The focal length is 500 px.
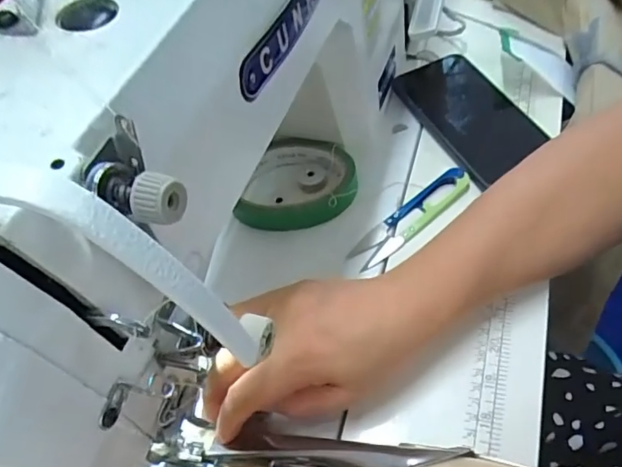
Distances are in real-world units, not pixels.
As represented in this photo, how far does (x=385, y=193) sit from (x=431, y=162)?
0.052m

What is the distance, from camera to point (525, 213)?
12.04 inches

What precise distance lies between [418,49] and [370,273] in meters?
0.266

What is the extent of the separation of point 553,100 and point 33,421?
1.521ft

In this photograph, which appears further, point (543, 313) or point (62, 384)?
point (543, 313)

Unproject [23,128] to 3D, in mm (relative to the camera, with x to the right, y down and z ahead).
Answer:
(-82, -30, 167)

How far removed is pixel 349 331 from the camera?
27.5 cm

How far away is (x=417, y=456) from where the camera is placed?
0.812 feet

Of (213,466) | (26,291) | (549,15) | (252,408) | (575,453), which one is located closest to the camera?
(26,291)

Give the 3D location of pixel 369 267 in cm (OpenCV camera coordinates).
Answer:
(4.6, 2.6, 37.5)

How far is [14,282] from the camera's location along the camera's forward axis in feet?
0.491

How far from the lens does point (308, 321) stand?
27.5 cm

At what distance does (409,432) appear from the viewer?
29.6 cm

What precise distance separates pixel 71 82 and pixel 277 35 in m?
0.099

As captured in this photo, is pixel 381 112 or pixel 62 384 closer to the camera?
pixel 62 384

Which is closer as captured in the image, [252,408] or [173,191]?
[173,191]

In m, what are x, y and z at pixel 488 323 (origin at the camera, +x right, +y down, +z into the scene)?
(0.123, 0.062, 0.328)

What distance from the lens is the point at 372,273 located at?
0.372 metres

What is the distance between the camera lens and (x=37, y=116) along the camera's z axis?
0.170 m

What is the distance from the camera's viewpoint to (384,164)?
43.5 cm

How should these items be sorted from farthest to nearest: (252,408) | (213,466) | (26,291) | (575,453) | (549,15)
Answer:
(549,15)
(575,453)
(213,466)
(252,408)
(26,291)

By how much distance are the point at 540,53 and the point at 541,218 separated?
10.10 inches

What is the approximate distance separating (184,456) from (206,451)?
0.046ft
